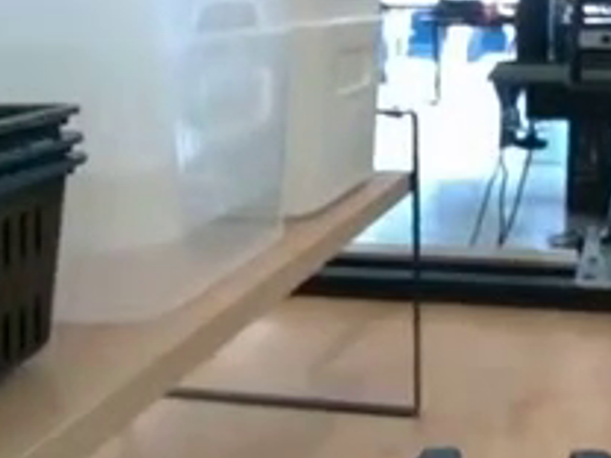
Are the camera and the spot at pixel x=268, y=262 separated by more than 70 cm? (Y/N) N
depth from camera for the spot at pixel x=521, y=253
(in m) Around 0.83 m.
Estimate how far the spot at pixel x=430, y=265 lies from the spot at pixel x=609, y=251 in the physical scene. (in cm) Roughly 16 cm.
